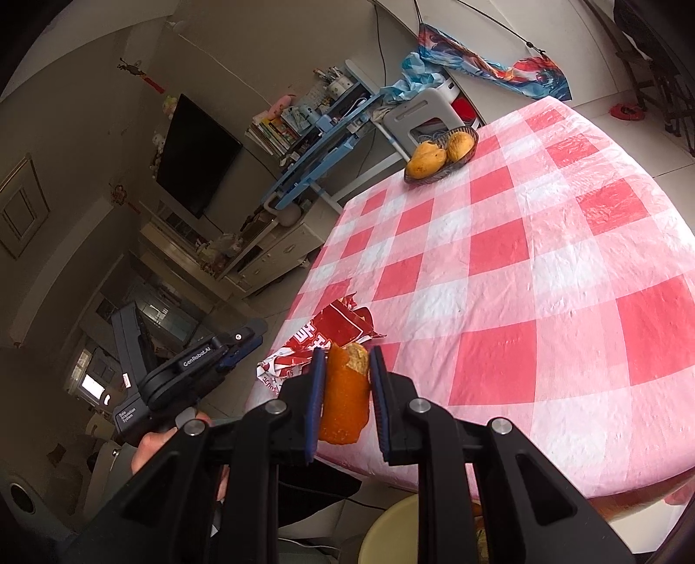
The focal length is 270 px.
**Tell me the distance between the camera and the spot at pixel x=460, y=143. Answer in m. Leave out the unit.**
0.31

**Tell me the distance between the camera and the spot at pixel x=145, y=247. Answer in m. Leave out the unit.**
3.38

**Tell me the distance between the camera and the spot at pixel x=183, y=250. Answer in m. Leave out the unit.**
3.35

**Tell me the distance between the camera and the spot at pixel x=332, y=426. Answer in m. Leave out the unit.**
0.09

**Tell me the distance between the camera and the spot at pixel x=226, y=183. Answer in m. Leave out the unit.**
2.00

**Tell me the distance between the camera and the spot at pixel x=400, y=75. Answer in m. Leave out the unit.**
1.02

